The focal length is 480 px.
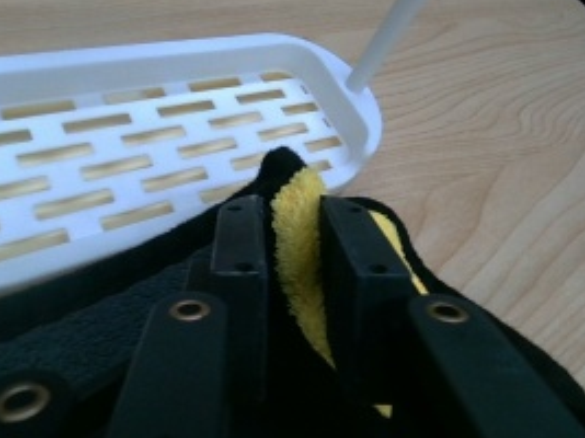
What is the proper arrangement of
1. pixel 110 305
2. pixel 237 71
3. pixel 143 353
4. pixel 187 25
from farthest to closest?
pixel 187 25 > pixel 237 71 > pixel 110 305 > pixel 143 353

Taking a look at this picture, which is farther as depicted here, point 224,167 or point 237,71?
point 237,71

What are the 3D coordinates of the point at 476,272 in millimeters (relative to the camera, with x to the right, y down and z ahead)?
(71, 21, 195)

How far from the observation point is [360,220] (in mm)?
96

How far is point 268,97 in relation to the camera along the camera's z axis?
183 millimetres

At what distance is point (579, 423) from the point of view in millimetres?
55

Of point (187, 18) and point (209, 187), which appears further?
point (187, 18)

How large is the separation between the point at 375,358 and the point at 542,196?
0.19 meters

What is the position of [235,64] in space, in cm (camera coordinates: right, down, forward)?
(-2.2, -5.8, 17.8)

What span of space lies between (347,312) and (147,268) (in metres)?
0.06

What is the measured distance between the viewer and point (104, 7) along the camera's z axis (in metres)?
0.19

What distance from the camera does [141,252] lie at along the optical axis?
4.77 inches

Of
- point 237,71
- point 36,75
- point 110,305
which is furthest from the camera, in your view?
point 237,71

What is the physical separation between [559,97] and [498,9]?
7.7 centimetres

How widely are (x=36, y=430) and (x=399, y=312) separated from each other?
5.3 centimetres

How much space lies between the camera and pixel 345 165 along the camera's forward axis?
174 mm

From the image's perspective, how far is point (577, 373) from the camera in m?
0.19

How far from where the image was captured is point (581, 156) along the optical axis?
10.57 inches

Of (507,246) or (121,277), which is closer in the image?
(121,277)

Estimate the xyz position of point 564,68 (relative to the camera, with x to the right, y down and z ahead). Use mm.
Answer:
(170, -95, 315)

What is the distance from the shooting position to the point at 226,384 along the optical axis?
61 millimetres

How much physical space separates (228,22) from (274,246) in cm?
15.4

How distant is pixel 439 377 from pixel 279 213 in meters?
0.05
